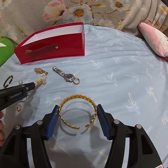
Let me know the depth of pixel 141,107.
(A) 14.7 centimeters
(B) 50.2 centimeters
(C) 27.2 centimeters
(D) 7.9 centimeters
(A)
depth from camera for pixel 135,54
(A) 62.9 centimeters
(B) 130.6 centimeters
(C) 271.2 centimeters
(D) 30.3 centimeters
(D)
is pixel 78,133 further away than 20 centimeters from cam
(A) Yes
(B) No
(B)
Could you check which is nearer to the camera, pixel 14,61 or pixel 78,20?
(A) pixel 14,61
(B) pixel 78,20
(A)
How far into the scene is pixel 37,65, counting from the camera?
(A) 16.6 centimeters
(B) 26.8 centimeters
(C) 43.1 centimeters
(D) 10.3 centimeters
(B)
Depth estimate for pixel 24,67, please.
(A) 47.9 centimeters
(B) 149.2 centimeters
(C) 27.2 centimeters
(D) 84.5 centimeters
(C)
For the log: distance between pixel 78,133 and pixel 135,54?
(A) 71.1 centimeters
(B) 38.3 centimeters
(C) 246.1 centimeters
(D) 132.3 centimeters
(B)
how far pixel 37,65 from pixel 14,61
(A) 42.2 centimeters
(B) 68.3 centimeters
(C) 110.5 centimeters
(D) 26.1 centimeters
(D)
